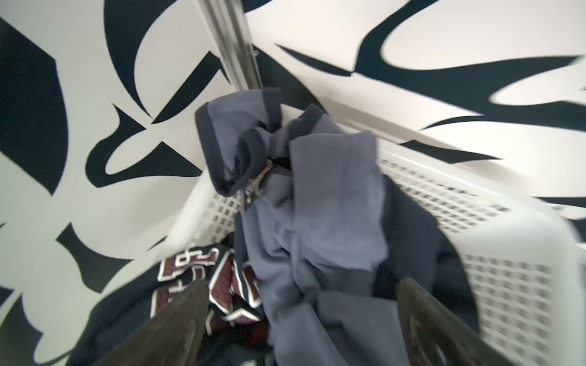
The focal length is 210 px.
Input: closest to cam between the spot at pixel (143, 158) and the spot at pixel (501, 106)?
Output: the spot at pixel (501, 106)
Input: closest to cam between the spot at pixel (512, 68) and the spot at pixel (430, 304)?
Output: the spot at pixel (430, 304)
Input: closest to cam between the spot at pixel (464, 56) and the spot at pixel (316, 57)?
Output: the spot at pixel (464, 56)
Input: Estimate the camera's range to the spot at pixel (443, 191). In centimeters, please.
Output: 22.4 cm
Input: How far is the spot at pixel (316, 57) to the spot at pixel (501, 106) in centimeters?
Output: 19.3 cm
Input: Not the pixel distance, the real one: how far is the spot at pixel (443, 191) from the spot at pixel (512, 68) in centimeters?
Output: 11.4 cm
